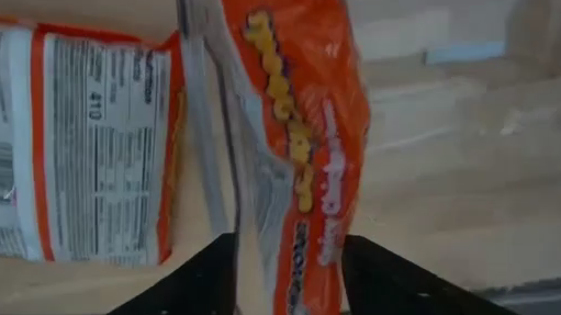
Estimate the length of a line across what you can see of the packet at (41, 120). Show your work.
Physical span ≈ 12.4 cm
Opposite edges: (31, 260), (48, 24)
Span in pixels = sqrt((48 - 31)^2 + (260 - 24)^2) = 237 px
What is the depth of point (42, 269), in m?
0.25
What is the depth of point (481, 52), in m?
0.20
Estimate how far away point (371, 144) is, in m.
0.22
